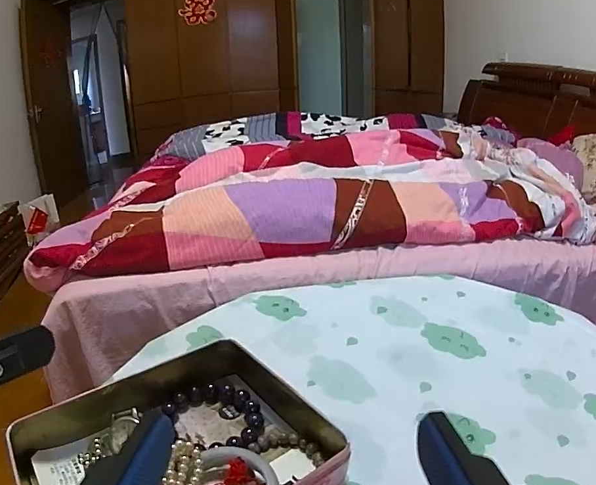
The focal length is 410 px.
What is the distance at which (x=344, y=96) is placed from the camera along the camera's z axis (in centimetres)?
387.4

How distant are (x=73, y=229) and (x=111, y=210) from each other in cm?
13.4

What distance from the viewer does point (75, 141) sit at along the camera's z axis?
3581 millimetres

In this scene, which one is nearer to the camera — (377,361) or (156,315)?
(377,361)

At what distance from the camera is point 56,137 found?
314.5 centimetres

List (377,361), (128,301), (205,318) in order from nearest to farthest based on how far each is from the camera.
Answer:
(377,361) < (205,318) < (128,301)

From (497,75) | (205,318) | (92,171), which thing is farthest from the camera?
(92,171)

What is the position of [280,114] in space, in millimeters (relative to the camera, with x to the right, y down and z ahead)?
(-92, -714, 2150)

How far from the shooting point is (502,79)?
2256 mm

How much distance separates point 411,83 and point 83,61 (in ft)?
11.026

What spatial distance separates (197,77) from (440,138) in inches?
89.75

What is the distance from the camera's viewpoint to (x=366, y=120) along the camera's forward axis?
2.182m

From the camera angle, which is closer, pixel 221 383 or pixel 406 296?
pixel 221 383

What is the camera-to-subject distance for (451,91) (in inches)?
125.45

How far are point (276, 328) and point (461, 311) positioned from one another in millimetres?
206

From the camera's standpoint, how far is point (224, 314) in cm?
42.8

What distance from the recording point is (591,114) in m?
1.457

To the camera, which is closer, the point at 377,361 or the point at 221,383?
the point at 221,383

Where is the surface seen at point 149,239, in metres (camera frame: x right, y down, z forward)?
(-0.331, -0.014, 0.865)

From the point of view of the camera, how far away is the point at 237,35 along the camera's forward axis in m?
2.929

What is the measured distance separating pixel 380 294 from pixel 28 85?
134.83 inches

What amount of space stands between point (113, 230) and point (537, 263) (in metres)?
1.078

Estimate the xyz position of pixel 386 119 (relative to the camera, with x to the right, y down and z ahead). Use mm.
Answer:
(494, -705, 2178)
